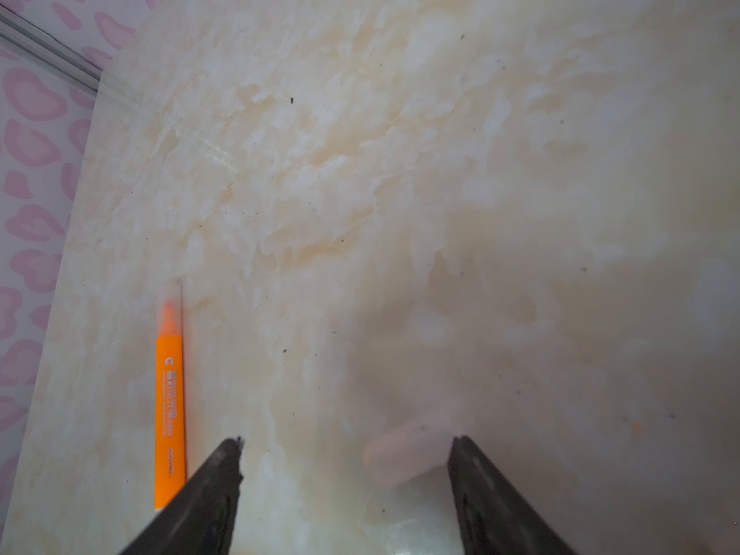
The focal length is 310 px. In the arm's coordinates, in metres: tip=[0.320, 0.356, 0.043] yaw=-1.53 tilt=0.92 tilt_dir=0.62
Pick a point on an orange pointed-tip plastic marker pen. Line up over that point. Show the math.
Orange pointed-tip plastic marker pen: at (168, 371)
Spot straight below the gripper: (391, 436)
Offset right in the image ≈ -0.150 m
Offset up in the image ≈ 0.023 m
Image right, in the arm's axes = (cos(yaw), sin(yaw)) = (cos(-1.53), sin(-1.53)) = (0.041, -0.999)
Image up, in the arm's axes = (-sin(yaw), cos(yaw)) = (0.999, 0.041)
Move = offset right × image right + offset up × image up = -0.150 × (0.041, -0.999) + 0.023 × (0.999, 0.041) = (0.017, 0.151) m
New position = tip + move = (0.320, 0.356) + (0.017, 0.151) = (0.337, 0.507) m
Distance to move = √(0.017² + 0.151²) = 0.152 m
Lined up before moving (within 0.02 m)? 0.152 ≥ 0.02, so no
